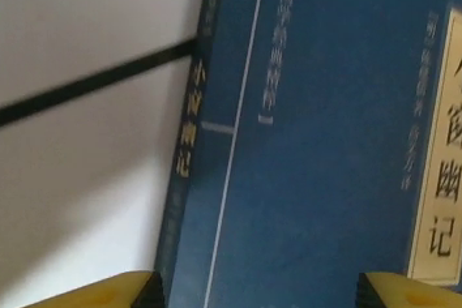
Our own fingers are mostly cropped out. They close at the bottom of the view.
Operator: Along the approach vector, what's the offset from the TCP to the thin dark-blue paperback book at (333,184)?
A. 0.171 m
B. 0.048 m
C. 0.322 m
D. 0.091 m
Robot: B
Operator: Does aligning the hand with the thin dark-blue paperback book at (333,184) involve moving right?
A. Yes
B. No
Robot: A
